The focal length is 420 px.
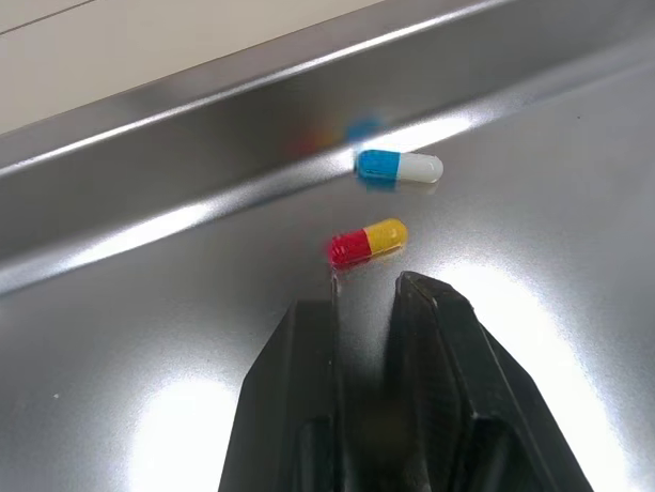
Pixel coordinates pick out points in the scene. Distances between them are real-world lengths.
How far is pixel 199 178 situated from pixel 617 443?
114mm

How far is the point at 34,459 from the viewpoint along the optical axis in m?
0.096

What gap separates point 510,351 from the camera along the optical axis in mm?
98

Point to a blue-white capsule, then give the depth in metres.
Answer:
[400,166], 0.113 metres

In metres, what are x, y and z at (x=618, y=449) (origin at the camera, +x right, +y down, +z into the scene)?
(0.062, 0.044, 0.088)

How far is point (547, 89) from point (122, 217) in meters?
0.123

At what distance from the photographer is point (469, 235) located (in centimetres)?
10.8

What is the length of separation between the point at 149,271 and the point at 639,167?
13.3 centimetres

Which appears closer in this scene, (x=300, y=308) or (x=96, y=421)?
(x=300, y=308)

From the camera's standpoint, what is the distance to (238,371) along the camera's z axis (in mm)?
99

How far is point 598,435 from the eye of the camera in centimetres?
9.0

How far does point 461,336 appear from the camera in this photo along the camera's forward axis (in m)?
0.068

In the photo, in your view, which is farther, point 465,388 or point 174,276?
point 174,276

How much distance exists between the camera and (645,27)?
0.382 ft

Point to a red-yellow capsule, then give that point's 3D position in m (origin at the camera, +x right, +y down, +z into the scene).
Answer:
(365, 241), at (0.010, -0.001, 0.106)

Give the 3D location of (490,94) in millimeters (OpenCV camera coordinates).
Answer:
(46, -43, 117)

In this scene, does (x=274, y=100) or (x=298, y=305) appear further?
(x=274, y=100)

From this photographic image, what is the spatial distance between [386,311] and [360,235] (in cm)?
2.0

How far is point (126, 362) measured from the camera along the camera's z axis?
0.102 m
